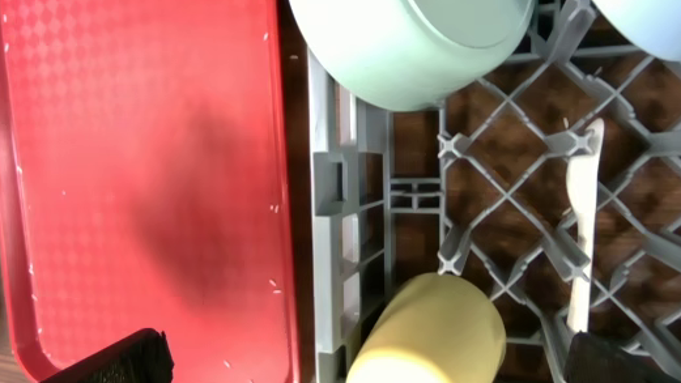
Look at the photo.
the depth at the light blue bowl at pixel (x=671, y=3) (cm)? 13.9
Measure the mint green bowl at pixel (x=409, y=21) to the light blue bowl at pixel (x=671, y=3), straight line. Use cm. 9.0
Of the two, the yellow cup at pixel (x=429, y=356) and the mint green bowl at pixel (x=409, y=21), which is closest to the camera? mint green bowl
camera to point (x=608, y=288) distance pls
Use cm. 22.0
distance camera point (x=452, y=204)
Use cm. 27.2
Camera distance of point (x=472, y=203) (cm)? 26.7
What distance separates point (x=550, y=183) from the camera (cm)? 24.9
